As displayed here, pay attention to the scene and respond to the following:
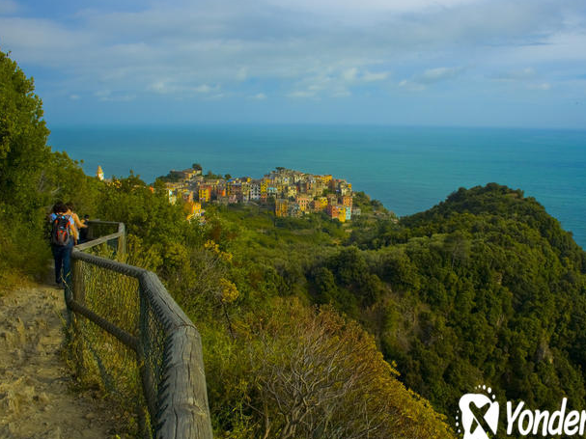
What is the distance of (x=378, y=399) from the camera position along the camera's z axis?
4.82 metres

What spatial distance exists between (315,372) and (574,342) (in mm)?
26636

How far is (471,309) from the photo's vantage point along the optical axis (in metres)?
25.2

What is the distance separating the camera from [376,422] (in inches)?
167

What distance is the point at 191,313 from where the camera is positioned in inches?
273

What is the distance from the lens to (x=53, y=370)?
4027mm

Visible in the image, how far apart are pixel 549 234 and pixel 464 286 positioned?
46.0 ft

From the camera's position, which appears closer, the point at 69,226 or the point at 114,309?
the point at 114,309

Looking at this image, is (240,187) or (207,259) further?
(240,187)

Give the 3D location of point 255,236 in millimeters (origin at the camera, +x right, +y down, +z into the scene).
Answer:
(-3063, 1428, 36843)

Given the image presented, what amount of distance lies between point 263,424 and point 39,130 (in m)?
8.46

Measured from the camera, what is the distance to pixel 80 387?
364cm

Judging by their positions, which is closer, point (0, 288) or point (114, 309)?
point (114, 309)

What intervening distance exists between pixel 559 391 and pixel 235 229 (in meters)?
18.8

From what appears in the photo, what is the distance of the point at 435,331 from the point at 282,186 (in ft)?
142

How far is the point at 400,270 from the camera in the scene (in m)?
24.4

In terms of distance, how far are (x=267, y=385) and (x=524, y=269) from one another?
28067 mm

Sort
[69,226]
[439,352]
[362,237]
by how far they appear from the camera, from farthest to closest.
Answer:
[362,237] → [439,352] → [69,226]

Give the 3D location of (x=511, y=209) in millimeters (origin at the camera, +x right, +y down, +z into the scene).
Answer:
(19248, -844, 38194)

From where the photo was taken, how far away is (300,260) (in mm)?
25589

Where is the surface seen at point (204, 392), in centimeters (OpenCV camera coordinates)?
(-30, 59, 156)

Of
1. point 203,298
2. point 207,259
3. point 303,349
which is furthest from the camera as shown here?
point 207,259

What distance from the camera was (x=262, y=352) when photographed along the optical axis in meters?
4.43
